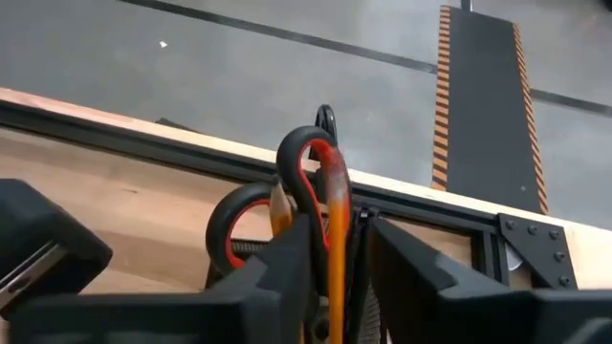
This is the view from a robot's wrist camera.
Query: Let me check the distance from the spot at <26, 66> to the scissors at <286, 182>. A rough figure will do.
Result: Just about 1.99 metres.
Query: For this image, determine the depth of the scissors at <286, 182>. A rough figure will do.
Result: 0.11 metres from the camera.
Query: I need to know if the orange pencil at <334, 238> is closer than 0.044 metres to the camera. (Y/N)
Result: N
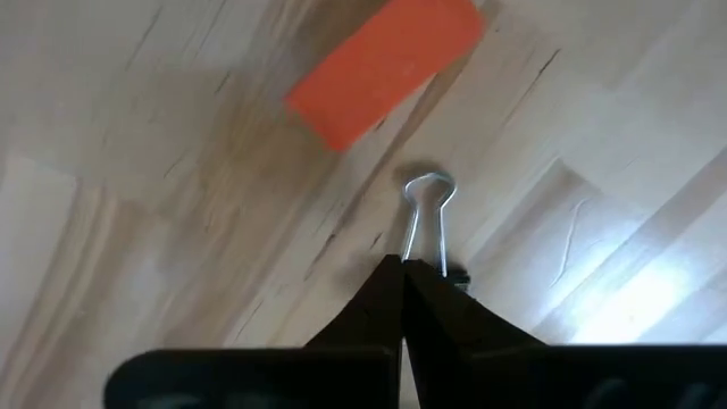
Query: Let me check the distance from the spot at <575, 173> to the small clip at <428, 210>. A rough figure will do.
Result: Just about 0.04 metres.
Query: For this image, determine the depth of the small clip at <428, 210>. A rough figure will do.
Result: 0.11 metres from the camera.
Query: I need to know if the spot at <164, 74> is closer than 0.06 metres to the camera. (Y/N)
Result: N
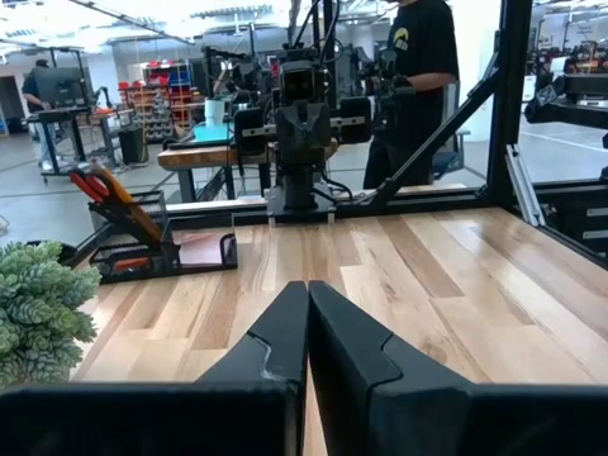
Query: Let me check the distance from the spot at <174, 256> to the spot at <252, 369>. A rough figure will do.
Result: Just about 0.56 metres.
Query: For this image, determine the depth of the spot at <23, 280>. A rough figure will do.
Result: 0.29 metres from the camera.
Query: I need to know if the spot at <286, 82> is closer than 0.46 metres to the camera. (Y/N)
Result: N
